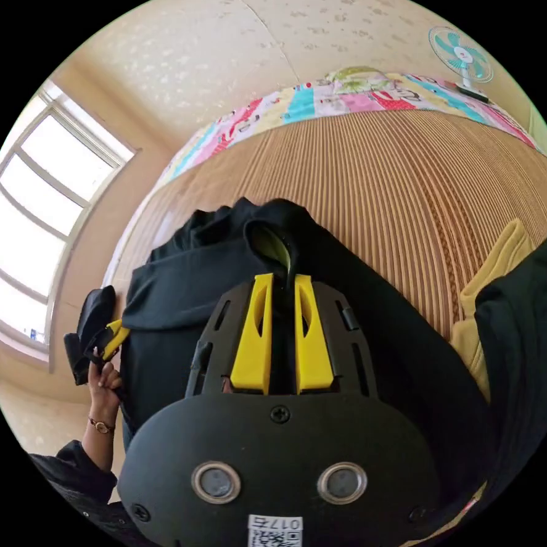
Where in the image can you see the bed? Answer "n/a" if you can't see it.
<415, 182>
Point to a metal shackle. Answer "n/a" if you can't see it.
n/a
